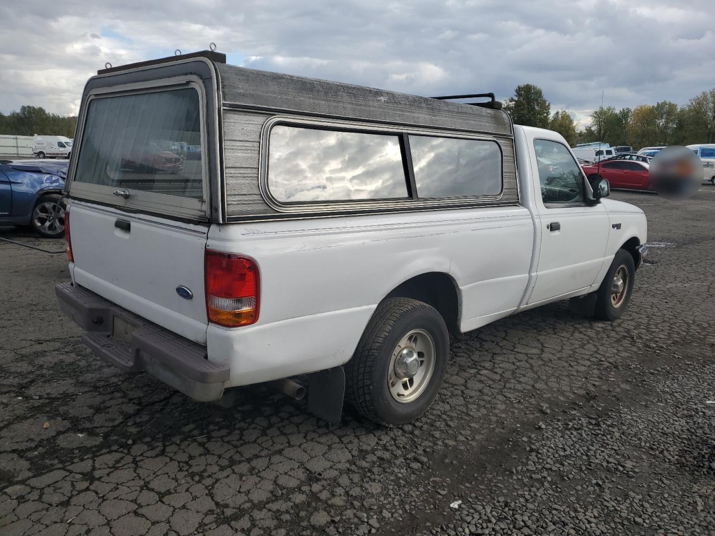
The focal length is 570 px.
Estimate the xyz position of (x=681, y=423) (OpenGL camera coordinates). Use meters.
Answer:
(2.12, -1.02, -3.70)

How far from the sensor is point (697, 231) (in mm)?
13203

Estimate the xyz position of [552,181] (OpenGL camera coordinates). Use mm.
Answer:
(1632, 728, -4750)

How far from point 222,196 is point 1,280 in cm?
545

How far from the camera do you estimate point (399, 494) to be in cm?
286

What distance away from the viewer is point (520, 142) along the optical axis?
4.50 m

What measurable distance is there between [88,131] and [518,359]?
3.72 meters

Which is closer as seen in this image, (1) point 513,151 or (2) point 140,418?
(2) point 140,418

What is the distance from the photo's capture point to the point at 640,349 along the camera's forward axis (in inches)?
200

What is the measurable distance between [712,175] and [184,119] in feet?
101

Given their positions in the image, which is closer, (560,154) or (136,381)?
(136,381)

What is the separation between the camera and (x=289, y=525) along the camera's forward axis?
2602 millimetres

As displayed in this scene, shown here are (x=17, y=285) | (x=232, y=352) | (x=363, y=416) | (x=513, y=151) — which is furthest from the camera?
(x=17, y=285)

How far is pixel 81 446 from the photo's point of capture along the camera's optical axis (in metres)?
3.17

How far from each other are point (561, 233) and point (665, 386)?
1.40 m

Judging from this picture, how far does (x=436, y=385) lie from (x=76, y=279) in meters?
2.52

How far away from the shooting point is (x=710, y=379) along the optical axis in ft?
14.6

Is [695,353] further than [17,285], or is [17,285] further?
[17,285]

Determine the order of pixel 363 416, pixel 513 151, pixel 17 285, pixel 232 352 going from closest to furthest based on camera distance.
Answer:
1. pixel 232 352
2. pixel 363 416
3. pixel 513 151
4. pixel 17 285

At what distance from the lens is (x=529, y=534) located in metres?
2.57

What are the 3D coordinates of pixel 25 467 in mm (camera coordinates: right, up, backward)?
(-1736, -1041, -2963)

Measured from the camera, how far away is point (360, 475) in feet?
9.91

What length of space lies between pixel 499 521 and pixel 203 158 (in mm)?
2222
